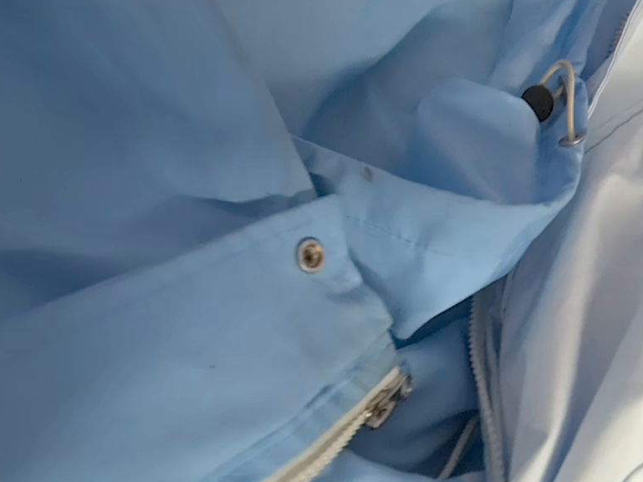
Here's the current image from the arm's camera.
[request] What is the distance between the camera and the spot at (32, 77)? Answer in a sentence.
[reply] In this image, the depth of the spot at (32, 77) is roughly 6.9 inches.
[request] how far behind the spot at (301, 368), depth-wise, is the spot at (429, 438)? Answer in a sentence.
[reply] The additional distance from the camera to the spot at (429, 438), beyond the spot at (301, 368), is 2.2 inches.
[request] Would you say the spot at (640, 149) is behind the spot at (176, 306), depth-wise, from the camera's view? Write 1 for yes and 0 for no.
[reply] 1
